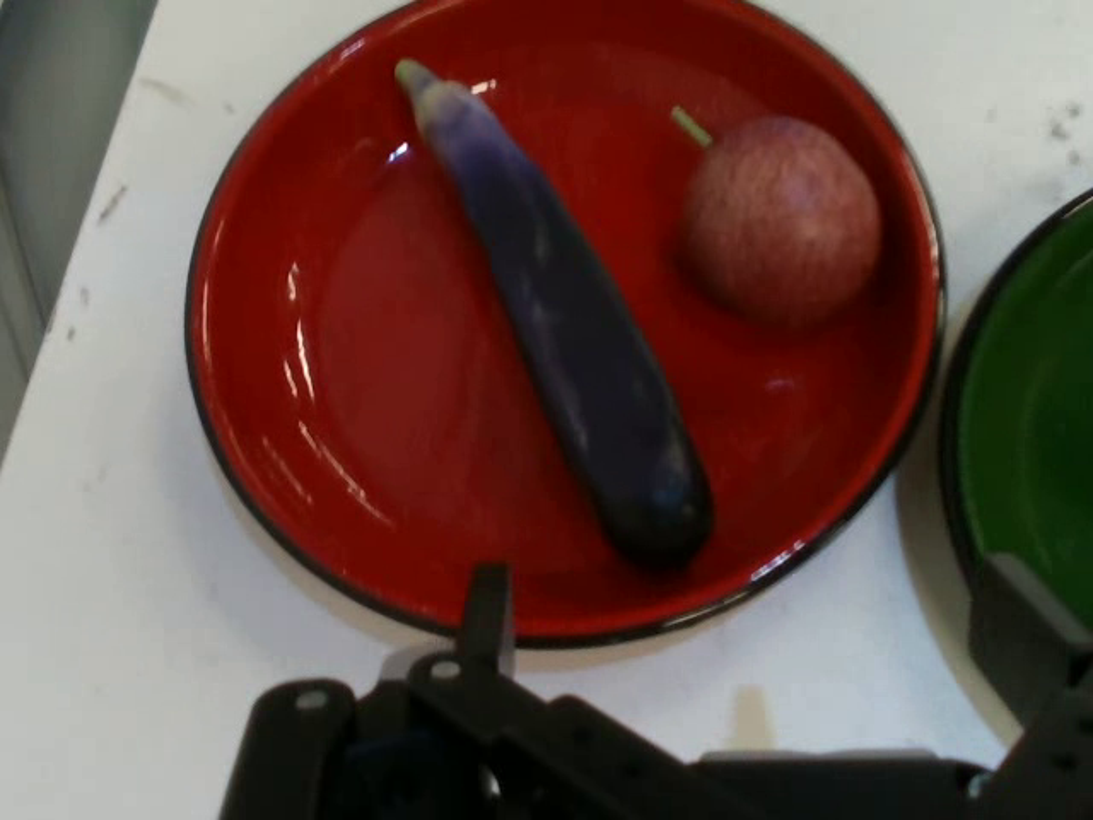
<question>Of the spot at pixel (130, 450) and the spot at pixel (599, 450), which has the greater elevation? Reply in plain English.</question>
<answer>The spot at pixel (599, 450) is higher.</answer>
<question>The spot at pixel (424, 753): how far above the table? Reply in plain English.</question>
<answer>It's 20 centimetres up.</answer>
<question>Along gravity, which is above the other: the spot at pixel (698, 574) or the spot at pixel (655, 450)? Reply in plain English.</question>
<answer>It's the spot at pixel (655, 450).</answer>
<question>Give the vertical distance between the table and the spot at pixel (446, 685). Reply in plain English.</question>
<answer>Its height is 20 centimetres.</answer>
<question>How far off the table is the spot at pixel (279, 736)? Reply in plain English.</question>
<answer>Its height is 21 centimetres.</answer>
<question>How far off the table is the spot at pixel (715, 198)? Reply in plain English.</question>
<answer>Its height is 5 centimetres.</answer>
